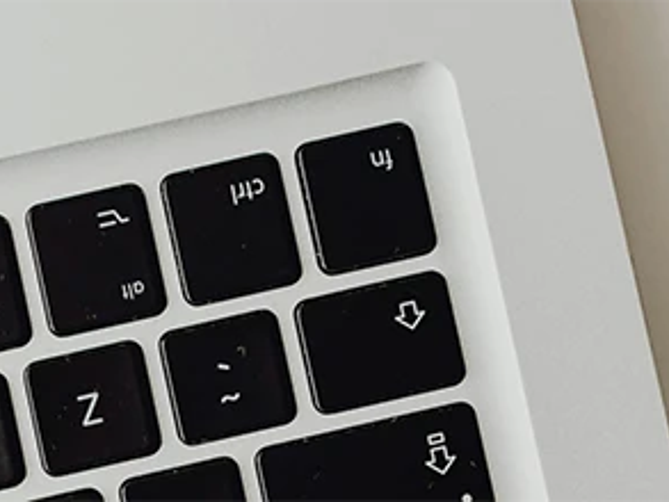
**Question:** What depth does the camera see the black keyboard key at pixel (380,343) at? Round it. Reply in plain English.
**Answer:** 30 cm.

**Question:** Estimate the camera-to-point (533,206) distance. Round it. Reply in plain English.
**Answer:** Roughly 30 cm from the viewpoint.

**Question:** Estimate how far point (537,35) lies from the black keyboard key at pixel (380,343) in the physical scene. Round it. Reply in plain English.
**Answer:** 4 cm or so.

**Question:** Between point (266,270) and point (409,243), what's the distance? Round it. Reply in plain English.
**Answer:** My estimate is 2 cm.

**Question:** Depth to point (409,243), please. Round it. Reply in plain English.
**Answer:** The camera is 30 cm from point (409,243).

